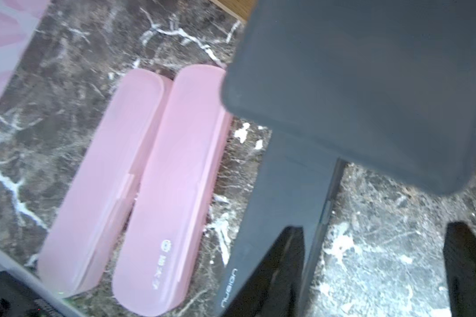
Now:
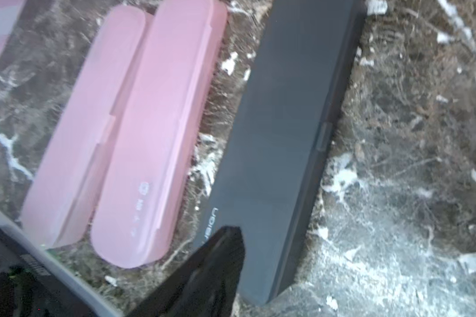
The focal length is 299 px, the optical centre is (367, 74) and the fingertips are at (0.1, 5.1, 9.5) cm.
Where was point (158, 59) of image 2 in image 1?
[178, 126]
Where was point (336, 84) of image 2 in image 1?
[338, 164]
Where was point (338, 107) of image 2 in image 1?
[338, 182]
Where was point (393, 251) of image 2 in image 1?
[380, 306]
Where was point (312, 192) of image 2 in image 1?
[317, 252]
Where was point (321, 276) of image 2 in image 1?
out of view
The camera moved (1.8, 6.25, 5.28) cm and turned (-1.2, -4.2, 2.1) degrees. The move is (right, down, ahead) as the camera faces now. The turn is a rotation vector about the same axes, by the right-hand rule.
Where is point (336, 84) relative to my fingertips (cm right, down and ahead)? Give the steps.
In image 1: (338, 164)
Lens distortion: small, but non-square pixels can throw off triangulation
Depth ≈ 19.8 cm
Right of the camera = (x - centre x) * depth / focal length = (336 - 367) * 19.8 / 299 = -2.1 cm
Down from the camera = (y - centre y) * depth / focal length = (84 - 74) * 19.8 / 299 = 0.7 cm
From the fingertips = (right, down, depth) - fingertips = (-2.1, 0.7, 19.8) - (0.1, 5.1, 9.5) = (-2.2, -4.4, 10.3) cm
Between the fingers? no
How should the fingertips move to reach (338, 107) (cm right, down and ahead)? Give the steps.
In image 1: (338, 182)
Lens distortion: small, but non-square pixels can throw off triangulation
Depth ≈ 20.7 cm
Right of the camera = (x - centre x) * depth / focal length = (338 - 367) * 20.7 / 299 = -2.0 cm
Down from the camera = (y - centre y) * depth / focal length = (107 - 74) * 20.7 / 299 = 2.3 cm
From the fingertips = (right, down, depth) - fingertips = (-2.0, 2.3, 20.7) - (0.1, 5.1, 9.5) = (-2.1, -2.8, 11.2) cm
Between the fingers? no
